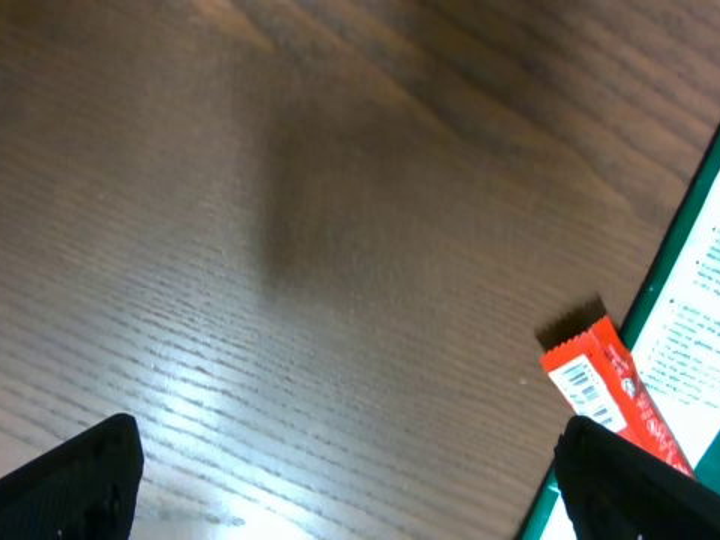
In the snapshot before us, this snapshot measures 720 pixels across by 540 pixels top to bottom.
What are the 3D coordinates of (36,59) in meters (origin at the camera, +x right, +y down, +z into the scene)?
(-0.122, -0.080, 0.179)

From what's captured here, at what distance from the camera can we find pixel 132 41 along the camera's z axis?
18.2 cm

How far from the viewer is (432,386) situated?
205mm

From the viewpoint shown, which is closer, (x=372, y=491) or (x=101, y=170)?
(x=101, y=170)

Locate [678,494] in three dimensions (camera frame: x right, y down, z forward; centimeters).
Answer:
(4.2, 2.9, 6.4)

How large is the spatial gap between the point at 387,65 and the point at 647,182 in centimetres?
11.8

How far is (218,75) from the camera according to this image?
18.6 cm

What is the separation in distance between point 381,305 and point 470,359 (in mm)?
44

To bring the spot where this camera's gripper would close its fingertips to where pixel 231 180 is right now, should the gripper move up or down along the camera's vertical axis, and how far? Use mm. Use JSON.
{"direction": "up", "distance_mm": 69}

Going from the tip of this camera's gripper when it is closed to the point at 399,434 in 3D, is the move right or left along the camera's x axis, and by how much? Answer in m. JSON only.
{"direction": "right", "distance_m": 0.020}

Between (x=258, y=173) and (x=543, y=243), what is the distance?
120mm

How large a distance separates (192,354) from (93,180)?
3.08 inches

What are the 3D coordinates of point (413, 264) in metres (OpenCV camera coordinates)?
(0.022, -0.002, 0.199)

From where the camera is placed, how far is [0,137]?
180 mm

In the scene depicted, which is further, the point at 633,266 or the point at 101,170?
the point at 633,266

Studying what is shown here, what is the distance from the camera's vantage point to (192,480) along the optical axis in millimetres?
200

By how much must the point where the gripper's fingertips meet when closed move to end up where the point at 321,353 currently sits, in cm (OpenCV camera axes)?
(-1.2, 0.0, 10.5)

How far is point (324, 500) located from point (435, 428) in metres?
0.056

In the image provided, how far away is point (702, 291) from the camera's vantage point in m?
0.200

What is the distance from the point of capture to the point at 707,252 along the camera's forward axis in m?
0.200

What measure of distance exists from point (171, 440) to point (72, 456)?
133 mm

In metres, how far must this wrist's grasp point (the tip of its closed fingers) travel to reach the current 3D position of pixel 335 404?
0.110

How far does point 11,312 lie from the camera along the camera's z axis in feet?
0.613

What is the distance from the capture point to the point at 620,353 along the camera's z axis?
0.649 ft
